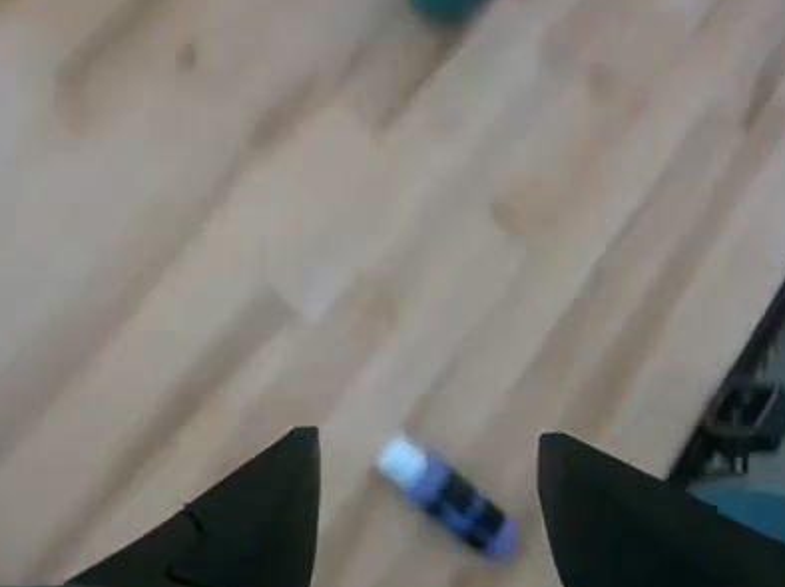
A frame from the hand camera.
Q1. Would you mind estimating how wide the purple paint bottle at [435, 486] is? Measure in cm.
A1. 3.1 cm

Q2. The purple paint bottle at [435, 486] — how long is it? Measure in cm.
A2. 10.6 cm

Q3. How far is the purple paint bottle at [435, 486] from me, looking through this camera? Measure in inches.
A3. 15.8 in

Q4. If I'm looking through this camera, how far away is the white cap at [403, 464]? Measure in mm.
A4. 403 mm

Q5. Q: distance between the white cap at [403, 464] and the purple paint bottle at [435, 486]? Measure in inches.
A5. 0.9 in

